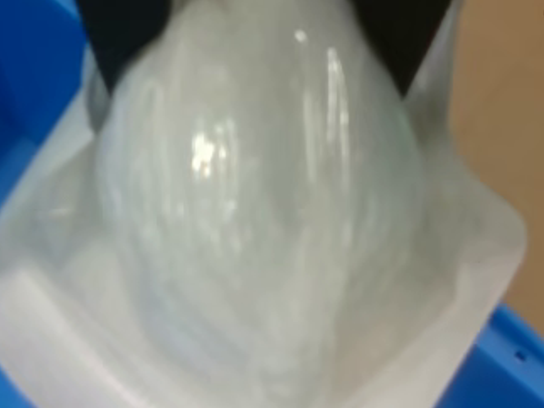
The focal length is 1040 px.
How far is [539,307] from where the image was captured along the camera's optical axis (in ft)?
1.265

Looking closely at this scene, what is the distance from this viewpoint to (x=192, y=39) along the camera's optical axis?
0.331 feet

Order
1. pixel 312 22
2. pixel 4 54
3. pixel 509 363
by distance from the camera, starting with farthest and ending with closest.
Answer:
pixel 4 54, pixel 509 363, pixel 312 22

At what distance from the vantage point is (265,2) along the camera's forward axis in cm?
10.3

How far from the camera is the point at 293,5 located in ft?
0.337

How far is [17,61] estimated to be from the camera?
12.28 inches

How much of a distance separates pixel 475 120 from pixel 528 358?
7.17 inches

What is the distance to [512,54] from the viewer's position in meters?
0.435

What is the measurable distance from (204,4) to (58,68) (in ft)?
0.655

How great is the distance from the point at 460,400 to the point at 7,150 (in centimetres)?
18.0

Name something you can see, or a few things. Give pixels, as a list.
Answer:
- white packet (260, 267)

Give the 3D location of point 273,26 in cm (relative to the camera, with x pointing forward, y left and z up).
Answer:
(10.2, 0.0, 1.7)

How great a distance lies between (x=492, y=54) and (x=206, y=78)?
0.353 metres

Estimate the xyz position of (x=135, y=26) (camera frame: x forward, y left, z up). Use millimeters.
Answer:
(101, 13, 17)

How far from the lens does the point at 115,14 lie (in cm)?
10.0

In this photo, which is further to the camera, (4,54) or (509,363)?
(4,54)

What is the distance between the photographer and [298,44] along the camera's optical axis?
10.1 cm
